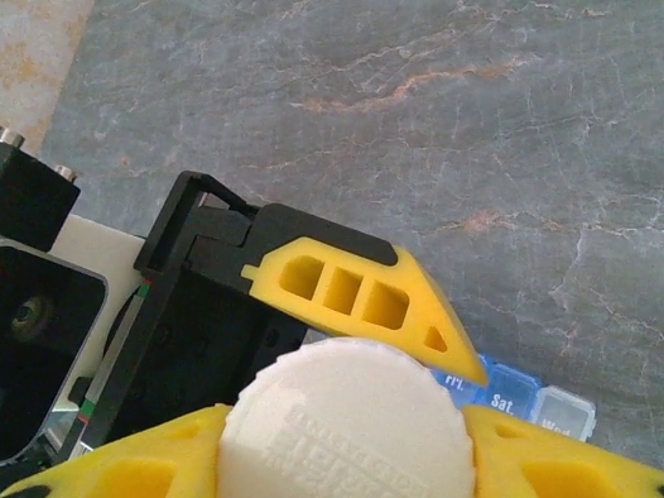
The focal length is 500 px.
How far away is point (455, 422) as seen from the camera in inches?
2.95

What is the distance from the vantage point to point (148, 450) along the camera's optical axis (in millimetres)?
74

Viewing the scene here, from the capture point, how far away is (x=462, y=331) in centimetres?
12.4

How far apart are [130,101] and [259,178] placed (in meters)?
0.213

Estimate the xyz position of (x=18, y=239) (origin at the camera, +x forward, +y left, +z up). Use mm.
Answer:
(100, 62, 2)

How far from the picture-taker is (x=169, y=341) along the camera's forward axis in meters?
0.138

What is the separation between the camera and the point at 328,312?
0.124 meters

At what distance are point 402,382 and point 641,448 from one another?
0.239 meters

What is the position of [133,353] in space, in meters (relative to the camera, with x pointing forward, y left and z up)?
(0.132, 0.052, -0.028)

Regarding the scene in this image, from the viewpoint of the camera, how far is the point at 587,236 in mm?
271

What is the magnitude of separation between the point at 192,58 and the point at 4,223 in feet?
1.407

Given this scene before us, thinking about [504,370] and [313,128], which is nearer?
[504,370]

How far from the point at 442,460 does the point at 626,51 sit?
0.945 feet

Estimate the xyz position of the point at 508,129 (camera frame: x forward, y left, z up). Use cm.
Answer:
(30.3, -11.0, 7.5)

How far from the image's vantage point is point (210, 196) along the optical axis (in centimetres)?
15.2

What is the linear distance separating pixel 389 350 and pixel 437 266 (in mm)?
246

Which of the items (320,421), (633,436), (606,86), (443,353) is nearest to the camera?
(320,421)

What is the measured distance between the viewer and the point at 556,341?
0.273 metres

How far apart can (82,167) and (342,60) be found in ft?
1.123

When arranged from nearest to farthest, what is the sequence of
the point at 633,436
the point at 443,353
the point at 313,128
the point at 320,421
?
the point at 320,421
the point at 443,353
the point at 633,436
the point at 313,128

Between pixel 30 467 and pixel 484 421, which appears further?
pixel 30 467

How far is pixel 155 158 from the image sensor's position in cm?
48.9
